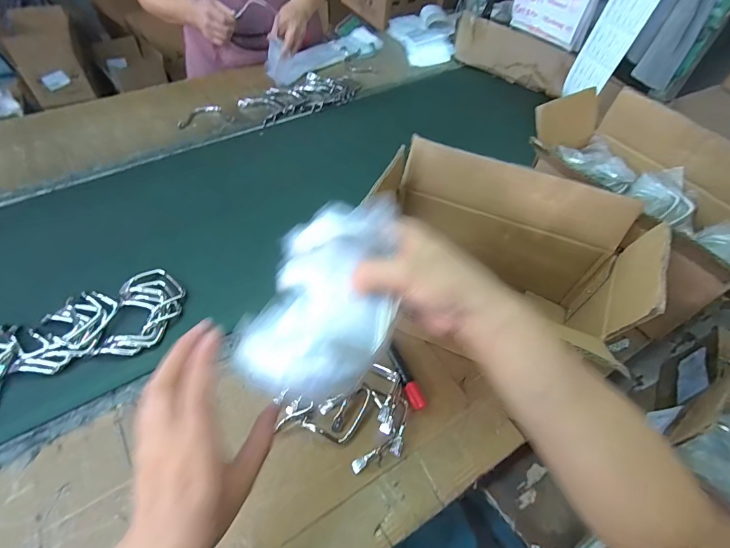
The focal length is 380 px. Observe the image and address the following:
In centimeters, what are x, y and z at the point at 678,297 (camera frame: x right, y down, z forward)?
(43.9, 3.3, 53.4)

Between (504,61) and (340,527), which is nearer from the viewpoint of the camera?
(340,527)

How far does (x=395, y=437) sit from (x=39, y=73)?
243.4 cm

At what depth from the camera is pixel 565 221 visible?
20.06 inches

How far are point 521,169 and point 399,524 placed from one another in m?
0.461

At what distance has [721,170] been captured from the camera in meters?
0.552

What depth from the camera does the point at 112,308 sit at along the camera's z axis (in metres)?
0.588

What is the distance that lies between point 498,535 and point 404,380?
2.656 ft

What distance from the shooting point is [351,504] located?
0.453 m

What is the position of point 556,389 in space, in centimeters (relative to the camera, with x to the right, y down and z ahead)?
(13.2, 8.0, 26.2)

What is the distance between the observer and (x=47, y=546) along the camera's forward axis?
41.8cm

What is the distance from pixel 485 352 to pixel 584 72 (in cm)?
81.1

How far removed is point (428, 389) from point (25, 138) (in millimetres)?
1006

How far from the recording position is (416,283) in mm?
261

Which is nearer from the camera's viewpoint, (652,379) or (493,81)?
(652,379)

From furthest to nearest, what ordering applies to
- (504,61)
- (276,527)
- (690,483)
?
(504,61) → (276,527) → (690,483)

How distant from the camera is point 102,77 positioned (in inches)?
84.68

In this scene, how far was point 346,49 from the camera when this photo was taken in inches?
46.22

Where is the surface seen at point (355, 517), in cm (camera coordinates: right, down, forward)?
(-1.1, 28.5, 44.4)

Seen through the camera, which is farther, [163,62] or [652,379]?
[163,62]

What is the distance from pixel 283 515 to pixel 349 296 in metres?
0.318

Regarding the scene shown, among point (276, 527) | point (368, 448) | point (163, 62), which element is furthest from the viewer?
point (163, 62)

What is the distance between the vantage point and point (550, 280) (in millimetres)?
596
